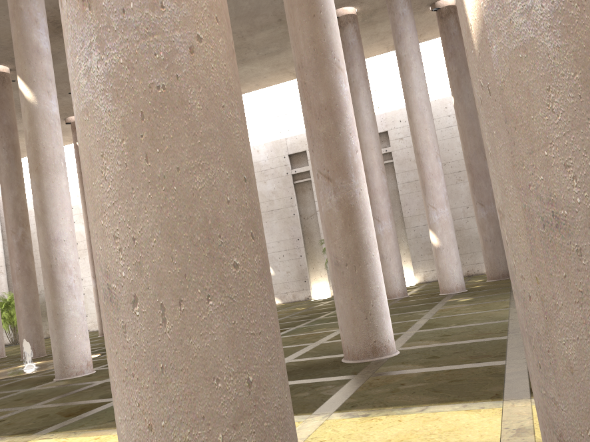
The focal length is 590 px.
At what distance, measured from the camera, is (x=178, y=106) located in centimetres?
247

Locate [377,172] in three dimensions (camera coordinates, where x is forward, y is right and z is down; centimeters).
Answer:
(2079, 291, -170)

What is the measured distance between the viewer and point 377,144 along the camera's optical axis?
20937mm

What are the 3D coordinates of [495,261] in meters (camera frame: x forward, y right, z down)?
(21.22, 7.18, 1.47)

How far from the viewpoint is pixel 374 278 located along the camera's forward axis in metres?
8.81

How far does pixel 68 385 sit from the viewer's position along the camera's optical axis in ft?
37.5

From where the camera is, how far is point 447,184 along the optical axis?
27065 millimetres

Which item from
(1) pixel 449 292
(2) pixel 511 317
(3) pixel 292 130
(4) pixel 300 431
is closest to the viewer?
(4) pixel 300 431

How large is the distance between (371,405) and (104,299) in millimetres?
4104

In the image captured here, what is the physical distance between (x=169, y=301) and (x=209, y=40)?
116 cm

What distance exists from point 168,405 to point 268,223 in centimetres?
2777

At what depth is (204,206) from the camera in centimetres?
246

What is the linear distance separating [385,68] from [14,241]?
18.0 m

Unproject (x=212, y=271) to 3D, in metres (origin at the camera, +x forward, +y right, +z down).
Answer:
(2.43, -0.34, 0.21)

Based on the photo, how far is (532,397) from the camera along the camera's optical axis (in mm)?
5333

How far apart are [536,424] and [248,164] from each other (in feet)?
10.9

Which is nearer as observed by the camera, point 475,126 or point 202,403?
point 202,403

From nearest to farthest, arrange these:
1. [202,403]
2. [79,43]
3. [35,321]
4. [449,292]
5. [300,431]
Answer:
[202,403] → [79,43] → [300,431] → [449,292] → [35,321]

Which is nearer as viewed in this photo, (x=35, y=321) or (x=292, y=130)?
(x=35, y=321)

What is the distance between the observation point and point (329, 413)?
19.5 ft

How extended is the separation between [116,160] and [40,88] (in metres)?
12.1

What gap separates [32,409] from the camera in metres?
9.28

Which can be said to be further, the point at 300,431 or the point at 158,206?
the point at 300,431
